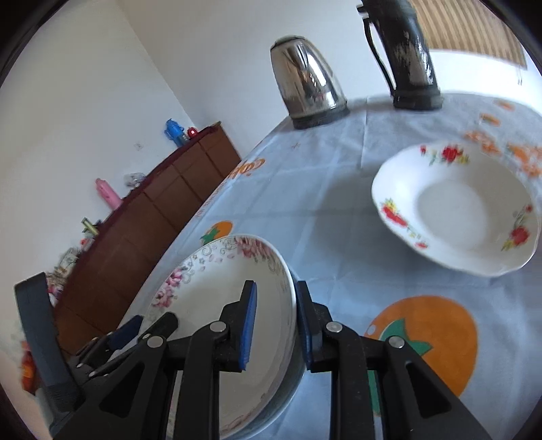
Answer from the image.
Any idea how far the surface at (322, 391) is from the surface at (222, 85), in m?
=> Just about 2.37 m.
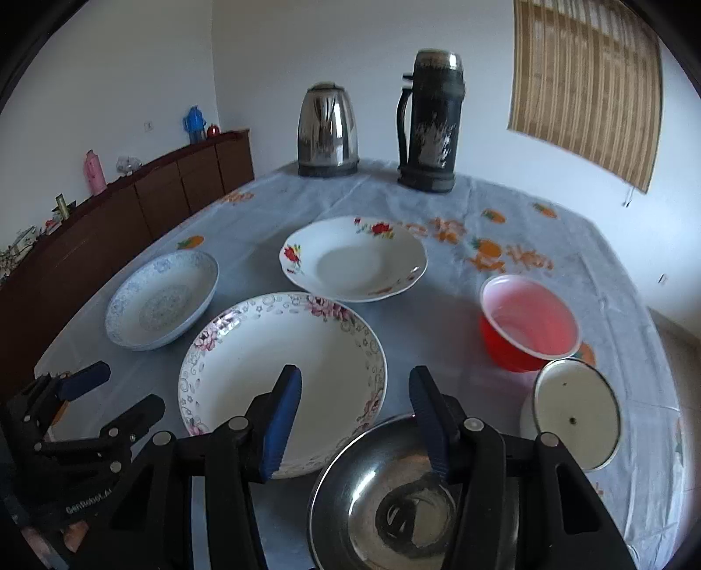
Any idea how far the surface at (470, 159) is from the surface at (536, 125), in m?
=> Just about 0.55 m.
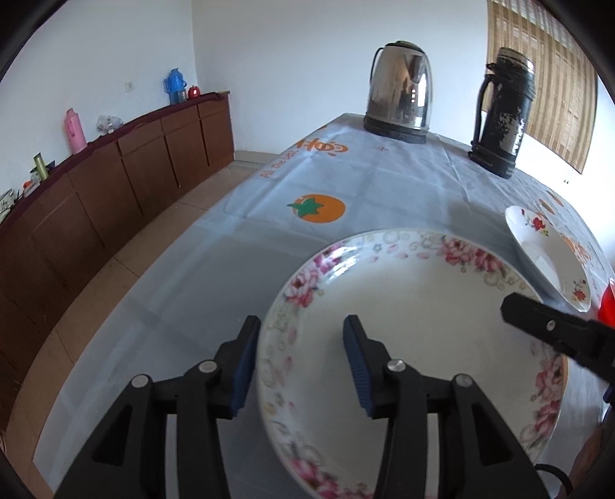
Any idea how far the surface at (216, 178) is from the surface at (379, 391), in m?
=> Just about 2.29 m.
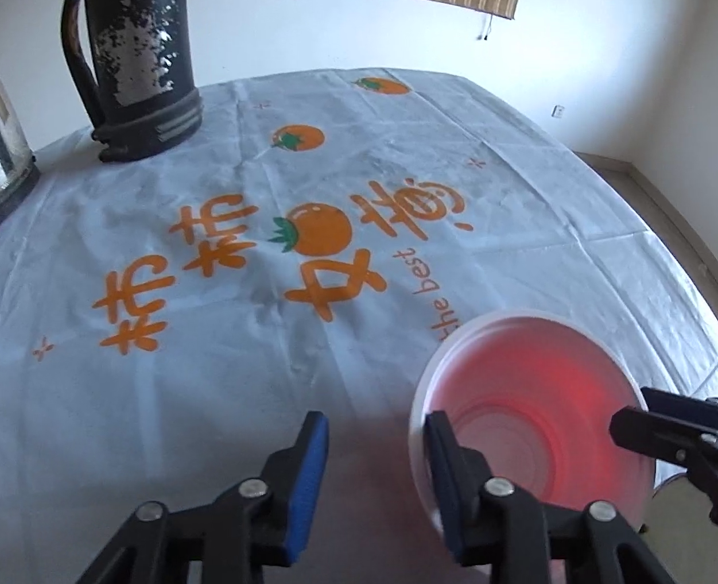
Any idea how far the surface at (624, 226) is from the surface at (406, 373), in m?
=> Just about 0.32 m.
